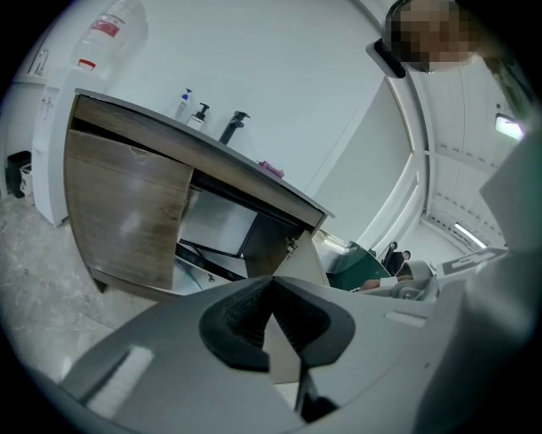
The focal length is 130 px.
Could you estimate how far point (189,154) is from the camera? Around 203 millimeters.
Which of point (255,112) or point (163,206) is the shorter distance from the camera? Point (163,206).
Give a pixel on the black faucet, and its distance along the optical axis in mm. (233,127), 501 millimeters
